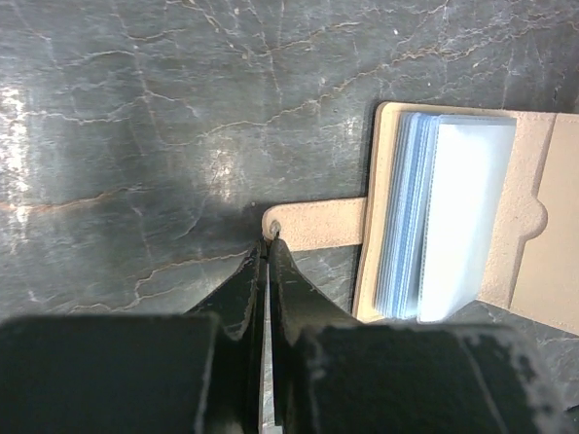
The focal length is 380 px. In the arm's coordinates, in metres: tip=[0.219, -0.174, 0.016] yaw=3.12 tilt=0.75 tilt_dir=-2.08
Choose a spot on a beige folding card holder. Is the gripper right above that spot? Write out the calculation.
Beige folding card holder: at (532, 266)
Going straight down, the gripper lands at: (261, 246)
Offset right in the picture ≈ 0.134 m
Offset up in the picture ≈ -0.021 m
Picture right, in the arm's axes = (cos(yaw), sin(yaw)) = (cos(3.12), sin(3.12)) = (-1.000, 0.022)
Picture up, in the arm's axes = (-sin(yaw), cos(yaw)) = (-0.022, -1.000)
Move = offset right × picture right + offset up × picture up = 0.134 × (-1.000, 0.022) + (-0.021) × (-0.022, -1.000) = (-0.134, 0.024) m
New position = tip + move = (0.219, -0.174) + (-0.134, 0.024) = (0.085, -0.150) m
Distance to move = √((-0.134)² + 0.024²) = 0.136 m
Lined up (within 0.02 m)? 0.136 ≥ 0.02, so no
